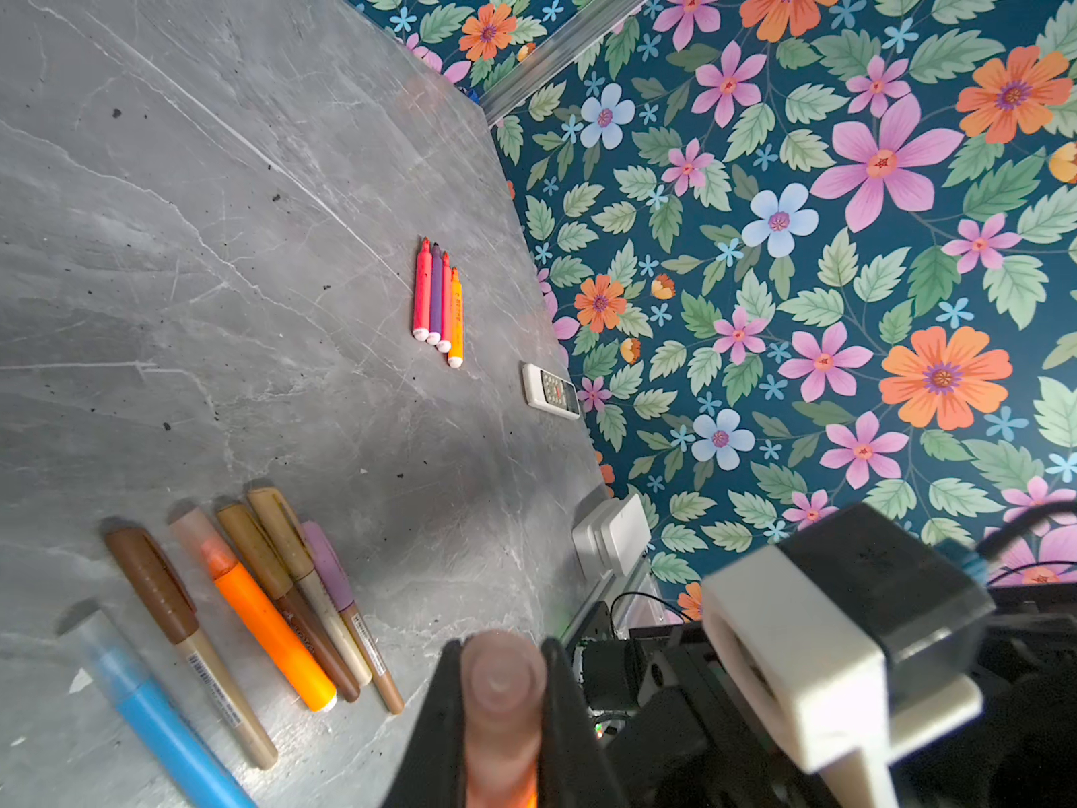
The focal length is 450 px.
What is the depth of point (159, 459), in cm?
24.0
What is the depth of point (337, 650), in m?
0.285
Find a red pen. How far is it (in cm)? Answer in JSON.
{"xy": [423, 256], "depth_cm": 47.3}
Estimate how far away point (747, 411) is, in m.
0.684
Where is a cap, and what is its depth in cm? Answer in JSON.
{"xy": [145, 565], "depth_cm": 21.3}
